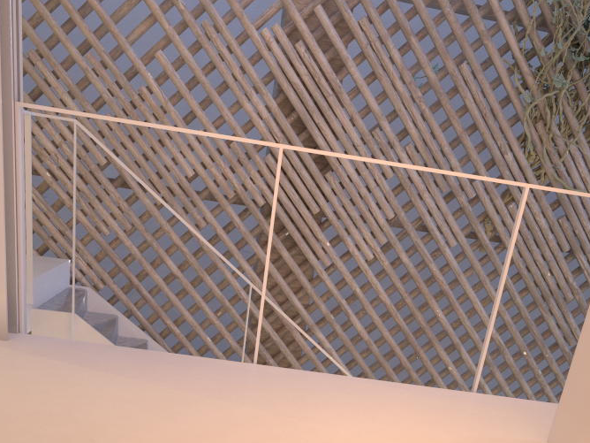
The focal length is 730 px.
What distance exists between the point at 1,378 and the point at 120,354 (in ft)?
1.14

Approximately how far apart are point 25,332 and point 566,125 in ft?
7.91

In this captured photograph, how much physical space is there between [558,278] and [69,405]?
8.53ft

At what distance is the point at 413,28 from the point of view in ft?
15.3

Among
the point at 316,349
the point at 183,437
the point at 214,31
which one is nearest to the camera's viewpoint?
the point at 183,437

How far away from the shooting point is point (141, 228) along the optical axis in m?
3.08

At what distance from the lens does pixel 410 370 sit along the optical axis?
130 inches

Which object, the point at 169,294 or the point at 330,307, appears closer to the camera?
the point at 169,294

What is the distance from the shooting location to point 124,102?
3.04 meters

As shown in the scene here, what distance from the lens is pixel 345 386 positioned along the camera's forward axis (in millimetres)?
1716

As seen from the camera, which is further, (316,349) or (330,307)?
(330,307)

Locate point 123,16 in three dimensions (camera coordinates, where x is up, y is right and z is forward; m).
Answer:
(0.67, -0.61, 3.09)

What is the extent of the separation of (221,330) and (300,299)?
0.38 metres

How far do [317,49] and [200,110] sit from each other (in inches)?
18.8

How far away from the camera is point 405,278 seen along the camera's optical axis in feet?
10.9

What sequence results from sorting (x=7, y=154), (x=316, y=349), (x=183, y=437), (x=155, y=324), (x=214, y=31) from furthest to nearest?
(x=155, y=324) > (x=316, y=349) > (x=214, y=31) > (x=7, y=154) > (x=183, y=437)

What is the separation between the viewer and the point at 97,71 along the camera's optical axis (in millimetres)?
3025

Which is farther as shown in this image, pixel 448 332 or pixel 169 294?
pixel 448 332

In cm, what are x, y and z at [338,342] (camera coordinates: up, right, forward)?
(-73, 28, 477)

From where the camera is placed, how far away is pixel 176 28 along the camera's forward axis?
312cm

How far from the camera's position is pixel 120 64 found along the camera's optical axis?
182 inches

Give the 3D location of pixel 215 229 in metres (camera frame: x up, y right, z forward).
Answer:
(-0.03, -0.32, 3.13)

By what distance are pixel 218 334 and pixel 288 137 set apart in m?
0.81
